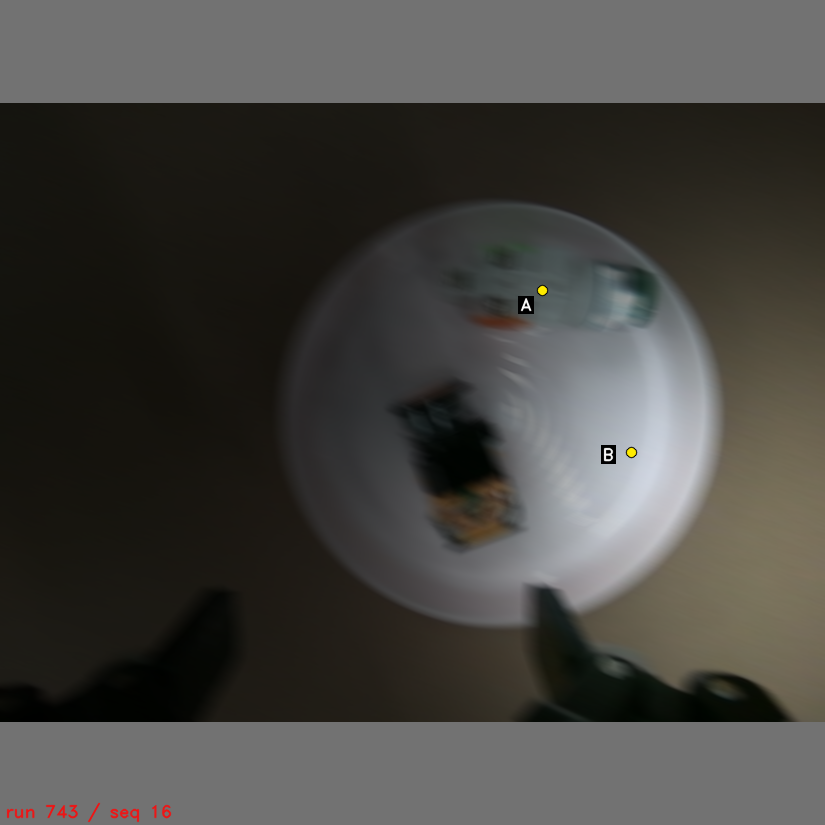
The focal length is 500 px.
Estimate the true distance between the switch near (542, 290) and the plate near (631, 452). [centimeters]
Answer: 8.6 cm
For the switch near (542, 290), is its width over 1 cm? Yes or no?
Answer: Yes
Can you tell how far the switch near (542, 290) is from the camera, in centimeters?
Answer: 19.1 cm
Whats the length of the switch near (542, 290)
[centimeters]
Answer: 8.2 cm
